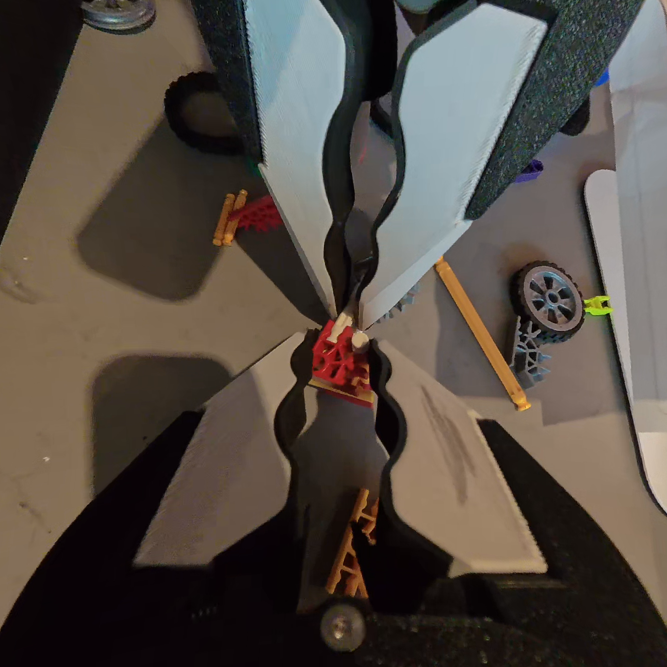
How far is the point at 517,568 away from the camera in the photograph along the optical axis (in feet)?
0.189

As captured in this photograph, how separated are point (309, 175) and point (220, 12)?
0.038 metres

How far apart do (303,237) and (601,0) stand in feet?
0.276

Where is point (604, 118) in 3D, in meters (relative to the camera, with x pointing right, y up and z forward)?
(0.201, 0.156, 0.302)

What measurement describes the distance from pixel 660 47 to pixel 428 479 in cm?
20.6

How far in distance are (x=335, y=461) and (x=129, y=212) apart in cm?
13.1

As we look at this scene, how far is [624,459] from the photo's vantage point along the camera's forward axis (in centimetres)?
19.0

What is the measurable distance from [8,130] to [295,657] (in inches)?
7.60

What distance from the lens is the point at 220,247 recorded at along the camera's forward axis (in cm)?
17.4

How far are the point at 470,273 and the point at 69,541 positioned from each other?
0.648 ft

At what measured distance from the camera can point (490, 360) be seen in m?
0.187

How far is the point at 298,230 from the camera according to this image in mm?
129

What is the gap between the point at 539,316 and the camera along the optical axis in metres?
0.200

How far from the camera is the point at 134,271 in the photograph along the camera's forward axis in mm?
160

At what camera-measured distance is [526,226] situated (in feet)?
0.769

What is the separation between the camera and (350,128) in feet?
0.387

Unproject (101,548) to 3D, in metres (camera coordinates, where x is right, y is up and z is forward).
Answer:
(-0.038, -0.036, 0.062)

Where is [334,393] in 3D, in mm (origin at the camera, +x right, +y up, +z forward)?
(1, -24, 151)
